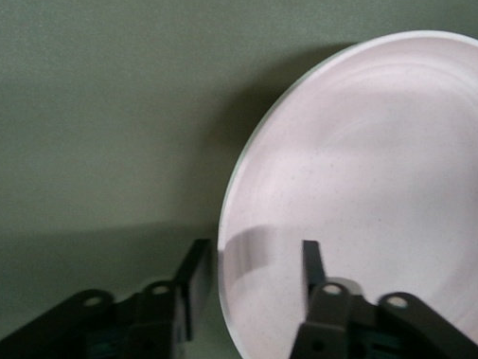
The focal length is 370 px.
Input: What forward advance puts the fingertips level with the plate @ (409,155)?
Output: 0.032m
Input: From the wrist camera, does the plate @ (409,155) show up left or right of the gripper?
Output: right
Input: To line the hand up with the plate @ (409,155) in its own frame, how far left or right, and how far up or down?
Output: right 0.079m and up 0.050m
